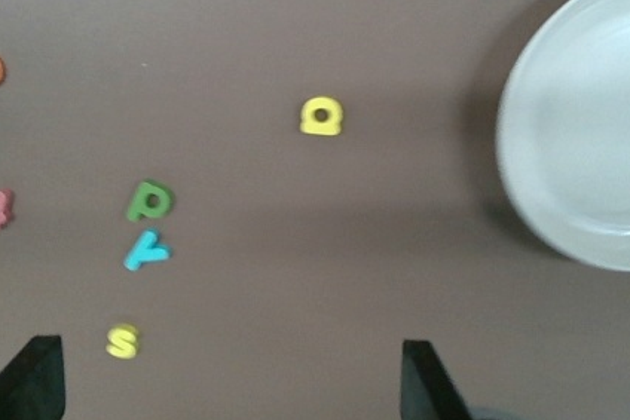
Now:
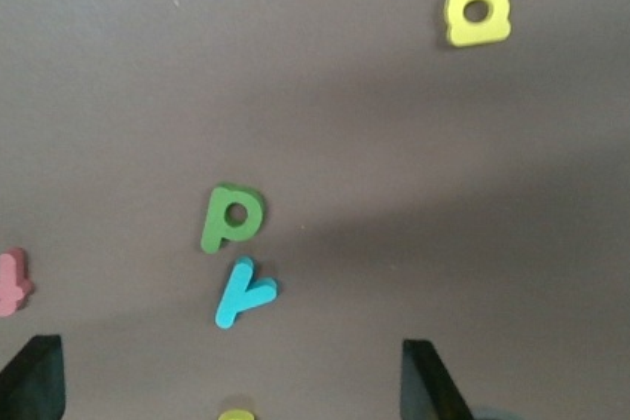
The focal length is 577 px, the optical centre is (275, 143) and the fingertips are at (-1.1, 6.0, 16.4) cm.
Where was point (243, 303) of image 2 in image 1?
[145, 256]
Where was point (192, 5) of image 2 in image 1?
[153, 68]
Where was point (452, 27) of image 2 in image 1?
[305, 121]
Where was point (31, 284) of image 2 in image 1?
[12, 214]
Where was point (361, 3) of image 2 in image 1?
[254, 92]
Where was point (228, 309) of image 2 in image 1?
[134, 258]
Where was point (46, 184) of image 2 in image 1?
[36, 154]
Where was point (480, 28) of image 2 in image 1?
[322, 126]
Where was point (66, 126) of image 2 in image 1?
[57, 121]
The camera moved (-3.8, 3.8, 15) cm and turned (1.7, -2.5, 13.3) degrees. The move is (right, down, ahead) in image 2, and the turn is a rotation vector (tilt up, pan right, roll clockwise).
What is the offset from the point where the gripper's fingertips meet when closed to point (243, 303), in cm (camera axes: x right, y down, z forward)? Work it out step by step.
In image 1: (145, 256)
Lens distortion: small
Corrected for the turn = (145, 256) rotated by (-1.7, 2.5, -13.3) degrees = (201, 297)
Parallax in x = 201 − 243 = -42 px
Pixels from centre = 201 − 275 = -74 px
Depth = (focal length × move right − pixels from centre × move ahead) ÷ parallax = (577 × (-3.8) − (-74) × 15) ÷ (-42) = (-2192.6 − (-1110)) ÷ (-42) = -1082.6 ÷ (-42) = 25.8 cm
Right of the camera = (x − centre x) × depth ÷ focal length = (243 − 275) × 25.8 ÷ 577 = -1.4 cm
Down from the camera = (y − centre y) × depth ÷ focal length = (303 − 143) × 25.8 ÷ 577 = 7.2 cm
Offset = (right, down, depth) − fingertips = (-1.4, 7.2, 25.8) − (-1.1, 6.0, 16.4) = (-0.3, 1.2, 9.4) cm
Between the fingers? no
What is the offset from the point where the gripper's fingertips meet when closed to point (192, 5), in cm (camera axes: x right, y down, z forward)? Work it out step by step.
In image 1: (153, 68)
Lens distortion: small
Corrected for the turn = (153, 68) rotated by (-1.7, 2.5, -13.3) degrees = (167, 113)
Parallax in y = 113 − 5 = 108 px
Pixels from centre = 113 − 143 = -30 px
Depth = (focal length × move down − pixels from centre × move ahead) ÷ parallax = (577 × 3.8 − (-30) × 15) ÷ 108 = (2192.6 − (-450)) ÷ 108 = 2642.6 ÷ 108 = 24.5 cm
Right of the camera = (x − centre x) × depth ÷ focal length = (192 − 275) × 24.5 ÷ 577 = -3.5 cm
Down from the camera = (y − centre y) × depth ÷ focal length = (5 − 143) × 24.5 ÷ 577 = -5.9 cm
Offset = (right, down, depth) − fingertips = (-3.5, -5.9, 24.5) − (-1.1, 6.0, 16.4) = (-2.4, -11.9, 8.1) cm
Between the fingers? no
